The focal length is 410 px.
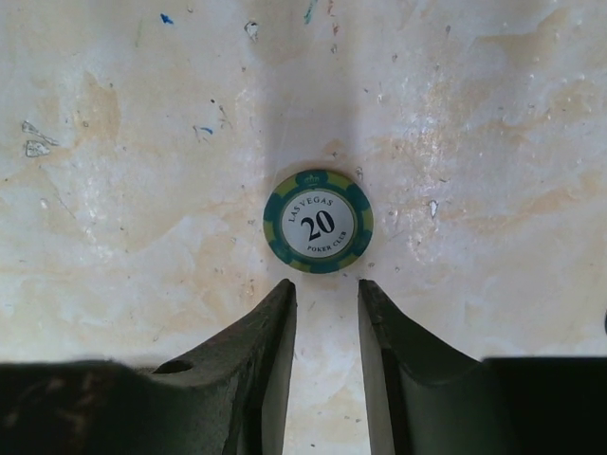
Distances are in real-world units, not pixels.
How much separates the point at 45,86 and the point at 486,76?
0.14 m

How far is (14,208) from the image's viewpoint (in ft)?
0.51

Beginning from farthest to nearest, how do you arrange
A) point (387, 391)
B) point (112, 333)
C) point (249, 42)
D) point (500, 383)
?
point (112, 333), point (249, 42), point (387, 391), point (500, 383)

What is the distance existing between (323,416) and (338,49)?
156 millimetres

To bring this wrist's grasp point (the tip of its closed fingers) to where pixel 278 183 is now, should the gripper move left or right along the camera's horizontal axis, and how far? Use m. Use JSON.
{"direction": "left", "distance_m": 0.018}

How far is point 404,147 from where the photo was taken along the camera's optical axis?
0.14 meters

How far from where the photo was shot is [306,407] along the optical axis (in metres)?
0.19

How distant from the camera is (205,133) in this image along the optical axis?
14.1 cm

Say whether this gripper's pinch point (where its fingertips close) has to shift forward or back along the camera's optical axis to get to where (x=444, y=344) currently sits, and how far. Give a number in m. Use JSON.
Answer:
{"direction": "back", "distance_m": 0.063}

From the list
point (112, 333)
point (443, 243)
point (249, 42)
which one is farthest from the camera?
point (112, 333)

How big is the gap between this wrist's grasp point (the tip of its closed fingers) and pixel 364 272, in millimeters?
18

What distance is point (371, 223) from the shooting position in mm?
148

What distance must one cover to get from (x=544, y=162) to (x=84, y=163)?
160 mm

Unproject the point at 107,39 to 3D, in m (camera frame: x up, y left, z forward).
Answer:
(0.058, 0.060, 0.132)

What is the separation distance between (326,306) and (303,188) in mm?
51

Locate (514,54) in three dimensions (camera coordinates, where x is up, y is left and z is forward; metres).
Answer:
(0.055, -0.067, 0.125)

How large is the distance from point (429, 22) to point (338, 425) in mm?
171

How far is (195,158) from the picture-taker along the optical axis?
14.5cm

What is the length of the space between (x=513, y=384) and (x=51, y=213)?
16.6 centimetres

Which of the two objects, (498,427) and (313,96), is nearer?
(498,427)

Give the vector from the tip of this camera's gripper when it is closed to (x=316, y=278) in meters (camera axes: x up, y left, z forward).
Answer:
(0.002, 0.004, 0.012)

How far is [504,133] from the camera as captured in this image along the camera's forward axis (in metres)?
0.13

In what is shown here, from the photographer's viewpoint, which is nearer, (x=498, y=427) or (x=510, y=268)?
(x=498, y=427)

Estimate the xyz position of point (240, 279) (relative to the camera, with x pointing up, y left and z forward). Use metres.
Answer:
(-0.020, 0.024, 0.162)

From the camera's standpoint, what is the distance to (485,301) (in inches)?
6.31

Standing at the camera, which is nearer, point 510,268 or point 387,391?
point 387,391

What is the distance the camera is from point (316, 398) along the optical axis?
7.27 inches
